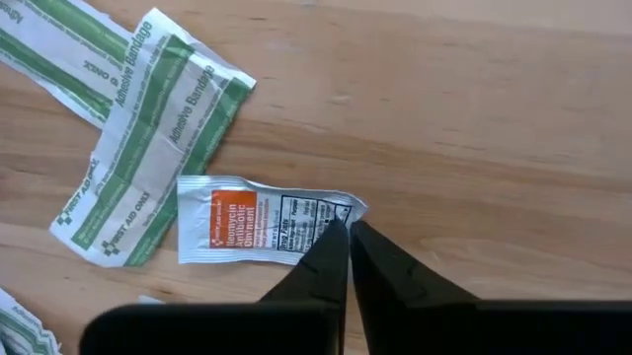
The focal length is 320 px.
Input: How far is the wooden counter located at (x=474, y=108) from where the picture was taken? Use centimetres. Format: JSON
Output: {"result_cm": 8.5}
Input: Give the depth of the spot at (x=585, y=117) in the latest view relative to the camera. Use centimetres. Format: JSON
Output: {"result_cm": 8.4}
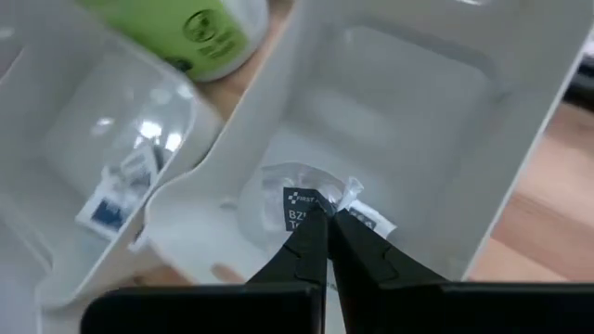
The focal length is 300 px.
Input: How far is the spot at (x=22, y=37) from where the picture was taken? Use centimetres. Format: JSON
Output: {"result_cm": 22.4}
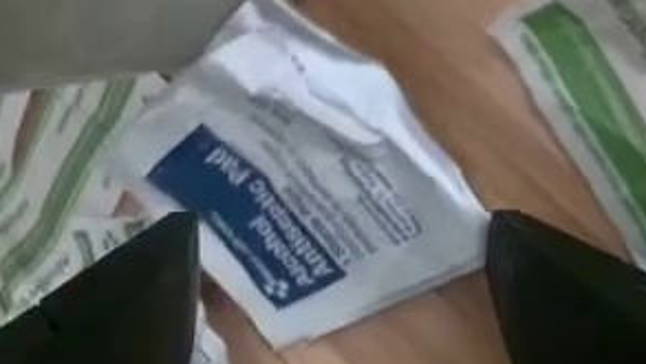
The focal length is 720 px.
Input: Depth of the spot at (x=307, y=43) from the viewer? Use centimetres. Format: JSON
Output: {"result_cm": 12.3}
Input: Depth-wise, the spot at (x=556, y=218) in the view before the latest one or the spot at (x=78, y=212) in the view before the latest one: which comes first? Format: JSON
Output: {"result": "spot at (x=556, y=218) in the view before the latest one"}
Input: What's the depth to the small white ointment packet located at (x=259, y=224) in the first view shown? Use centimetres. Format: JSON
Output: {"result_cm": 10.2}
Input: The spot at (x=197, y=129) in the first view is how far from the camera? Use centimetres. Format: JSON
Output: {"result_cm": 9.4}
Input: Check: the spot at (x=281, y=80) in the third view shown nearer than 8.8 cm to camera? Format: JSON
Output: {"result": false}
